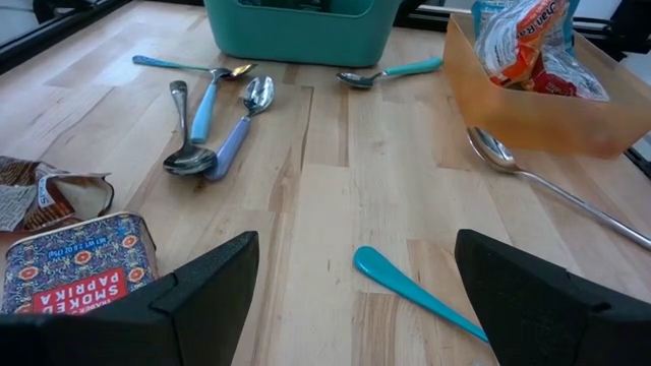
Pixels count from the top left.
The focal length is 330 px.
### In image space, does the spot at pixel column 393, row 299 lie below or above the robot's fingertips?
In the image, the spot at pixel column 393, row 299 is below the robot's fingertips.

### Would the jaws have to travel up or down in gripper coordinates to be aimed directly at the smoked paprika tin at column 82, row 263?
To aim directly at the smoked paprika tin at column 82, row 263, the end effector must shift, in its own frame, down.

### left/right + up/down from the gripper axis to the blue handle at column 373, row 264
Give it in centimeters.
The sideways and vertical offset from the gripper's axis to the blue handle at column 373, row 264 is 2.2 centimeters right and 7.7 centimeters down.

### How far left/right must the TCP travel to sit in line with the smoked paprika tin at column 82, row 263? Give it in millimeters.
Looks like 138 millimeters left.

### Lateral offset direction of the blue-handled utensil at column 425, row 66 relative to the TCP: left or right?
Right.

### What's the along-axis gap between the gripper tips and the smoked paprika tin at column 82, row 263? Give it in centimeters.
Roughly 4.8 centimeters.

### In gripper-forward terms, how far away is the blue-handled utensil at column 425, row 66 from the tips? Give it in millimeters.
It's 417 millimeters.

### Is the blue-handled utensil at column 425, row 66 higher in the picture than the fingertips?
Yes.

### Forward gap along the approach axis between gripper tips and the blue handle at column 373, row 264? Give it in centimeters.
About 10.5 centimeters, forward only.

